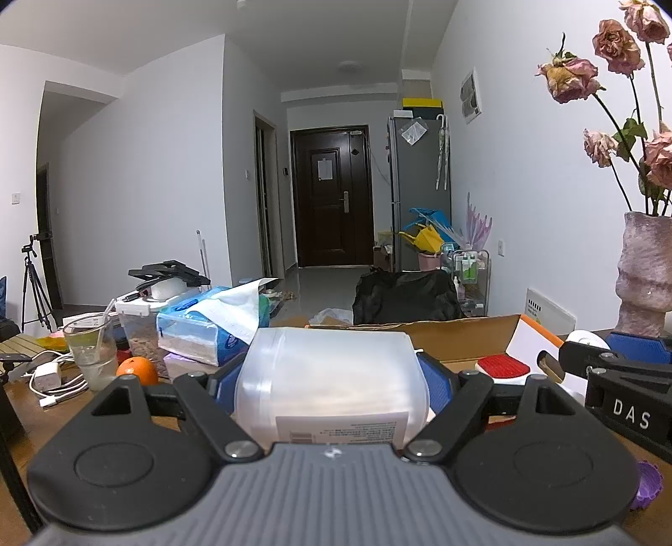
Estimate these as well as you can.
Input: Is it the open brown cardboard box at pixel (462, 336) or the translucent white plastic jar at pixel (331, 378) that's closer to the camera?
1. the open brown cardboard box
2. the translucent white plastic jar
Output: 2. the translucent white plastic jar
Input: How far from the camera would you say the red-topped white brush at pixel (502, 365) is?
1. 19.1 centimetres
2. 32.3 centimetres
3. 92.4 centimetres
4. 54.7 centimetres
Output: 2. 32.3 centimetres
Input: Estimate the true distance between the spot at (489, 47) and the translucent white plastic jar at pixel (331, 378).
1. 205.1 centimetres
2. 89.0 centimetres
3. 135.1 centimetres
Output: 1. 205.1 centimetres
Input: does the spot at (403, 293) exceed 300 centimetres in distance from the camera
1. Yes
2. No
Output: 2. No
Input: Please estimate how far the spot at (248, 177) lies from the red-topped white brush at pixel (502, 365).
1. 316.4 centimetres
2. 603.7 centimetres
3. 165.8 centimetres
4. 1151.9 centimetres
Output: 1. 316.4 centimetres
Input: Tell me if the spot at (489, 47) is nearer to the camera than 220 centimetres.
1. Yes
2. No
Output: 1. Yes
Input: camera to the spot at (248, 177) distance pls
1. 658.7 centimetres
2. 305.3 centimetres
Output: 2. 305.3 centimetres
